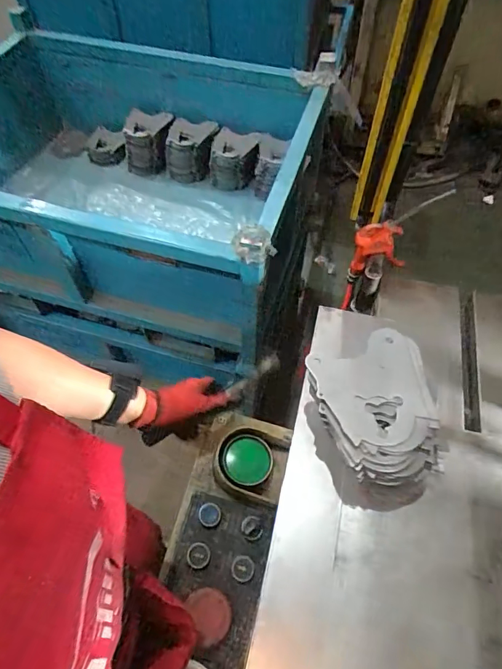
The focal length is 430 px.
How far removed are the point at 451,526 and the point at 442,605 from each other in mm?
87

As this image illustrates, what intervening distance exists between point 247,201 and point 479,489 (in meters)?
0.95

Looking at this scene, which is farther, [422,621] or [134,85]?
[134,85]

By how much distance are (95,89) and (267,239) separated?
847 millimetres

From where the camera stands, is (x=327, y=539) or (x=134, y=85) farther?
(x=134, y=85)

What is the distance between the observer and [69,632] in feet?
0.75

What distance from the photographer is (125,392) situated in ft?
1.66

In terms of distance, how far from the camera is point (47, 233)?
0.87 meters

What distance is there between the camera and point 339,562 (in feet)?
1.59

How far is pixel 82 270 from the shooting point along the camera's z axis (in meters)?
0.97

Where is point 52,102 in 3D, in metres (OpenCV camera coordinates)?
(-0.566, -0.663, 1.215)

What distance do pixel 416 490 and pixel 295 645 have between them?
0.22m

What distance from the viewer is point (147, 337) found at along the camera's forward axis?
1.15 metres

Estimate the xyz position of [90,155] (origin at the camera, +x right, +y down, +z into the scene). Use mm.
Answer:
(-485, -541, 1288)

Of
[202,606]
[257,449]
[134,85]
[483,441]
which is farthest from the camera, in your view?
[134,85]

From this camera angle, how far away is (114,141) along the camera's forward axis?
126.5cm

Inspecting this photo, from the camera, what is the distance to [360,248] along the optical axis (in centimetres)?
68.3

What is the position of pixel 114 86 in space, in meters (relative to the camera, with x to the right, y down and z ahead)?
(-0.381, -0.690, 1.184)

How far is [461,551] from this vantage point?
495 millimetres

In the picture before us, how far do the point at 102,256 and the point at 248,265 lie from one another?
1.189 ft

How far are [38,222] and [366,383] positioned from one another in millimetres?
686

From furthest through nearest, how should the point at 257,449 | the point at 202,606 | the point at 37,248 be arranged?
the point at 37,248, the point at 257,449, the point at 202,606
